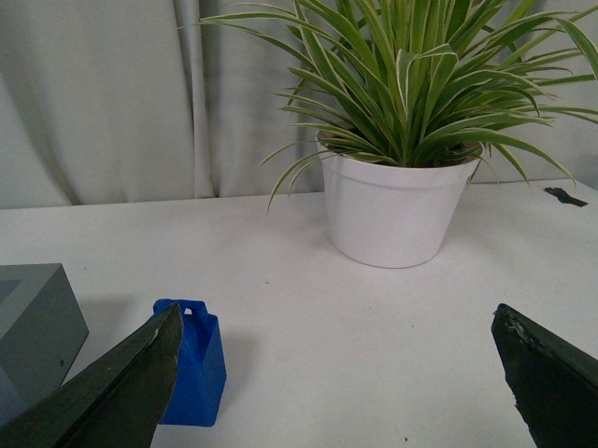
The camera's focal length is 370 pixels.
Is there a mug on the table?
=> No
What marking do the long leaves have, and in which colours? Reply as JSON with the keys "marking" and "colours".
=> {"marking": "lengthwise stripes", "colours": ["green", "pale yellow"]}
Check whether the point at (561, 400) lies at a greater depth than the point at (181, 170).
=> No
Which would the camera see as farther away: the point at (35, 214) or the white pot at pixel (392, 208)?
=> The point at (35, 214), I'd say.
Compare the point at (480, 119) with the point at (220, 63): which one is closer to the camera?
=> The point at (480, 119) is in front.
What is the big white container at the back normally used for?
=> Holding a plant
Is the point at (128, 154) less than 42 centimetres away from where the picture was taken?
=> No
